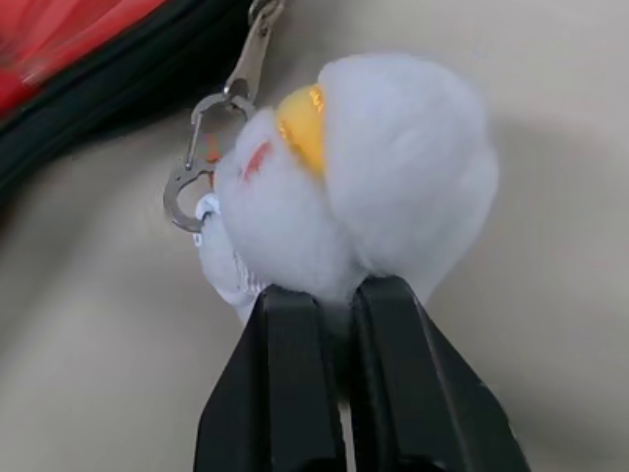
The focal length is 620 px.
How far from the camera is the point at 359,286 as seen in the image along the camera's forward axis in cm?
8.3

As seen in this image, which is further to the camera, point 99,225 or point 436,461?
point 99,225

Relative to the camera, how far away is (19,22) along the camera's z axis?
141mm

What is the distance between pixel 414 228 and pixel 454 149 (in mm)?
12

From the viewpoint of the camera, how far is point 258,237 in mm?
86

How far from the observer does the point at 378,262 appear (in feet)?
0.282

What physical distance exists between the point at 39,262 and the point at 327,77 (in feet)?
0.317

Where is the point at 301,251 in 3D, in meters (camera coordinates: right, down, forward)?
(-0.002, 0.002, 0.084)

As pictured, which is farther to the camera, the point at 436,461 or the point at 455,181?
the point at 455,181

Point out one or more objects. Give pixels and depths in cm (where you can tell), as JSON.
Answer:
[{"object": "small metal clip", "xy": [217, 132]}, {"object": "white fluffy charm", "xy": [375, 181], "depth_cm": 8.5}]

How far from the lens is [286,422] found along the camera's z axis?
64mm

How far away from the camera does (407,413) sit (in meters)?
0.065

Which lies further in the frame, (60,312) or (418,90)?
(60,312)

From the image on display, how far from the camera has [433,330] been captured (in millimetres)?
76

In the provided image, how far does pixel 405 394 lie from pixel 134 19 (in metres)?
0.105

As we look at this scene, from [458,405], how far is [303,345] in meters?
0.018

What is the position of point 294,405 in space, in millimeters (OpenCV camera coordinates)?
(-2, 18, 65)

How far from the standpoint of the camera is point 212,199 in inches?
3.88
